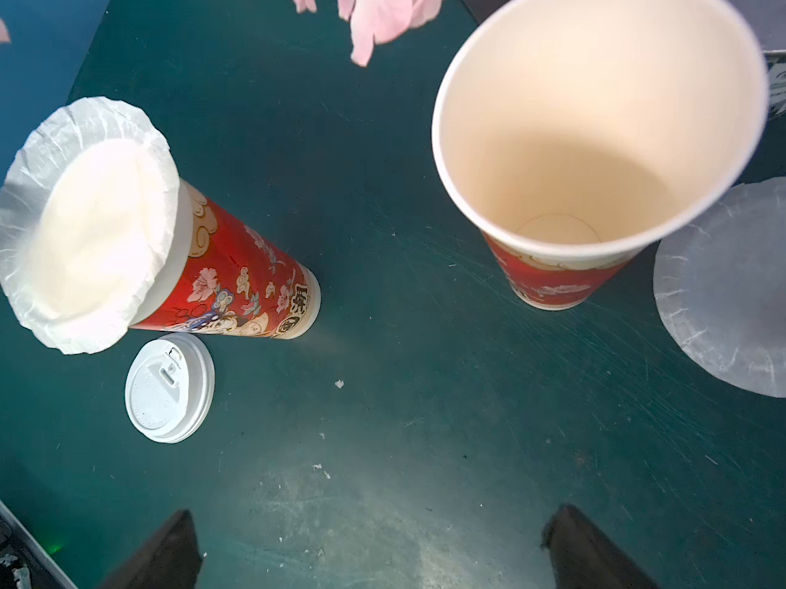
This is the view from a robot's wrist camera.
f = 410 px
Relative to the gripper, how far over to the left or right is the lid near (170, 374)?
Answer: left 0.169 meters
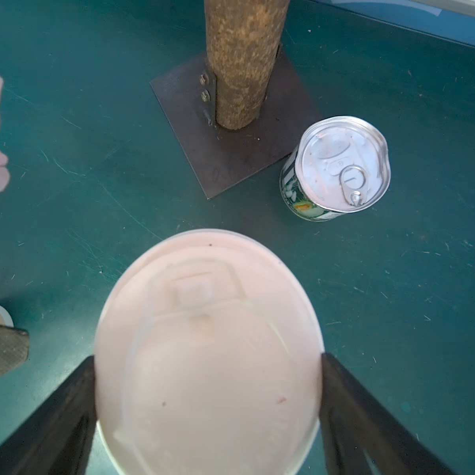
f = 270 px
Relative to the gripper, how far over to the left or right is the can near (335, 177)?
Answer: right 0.108 meters
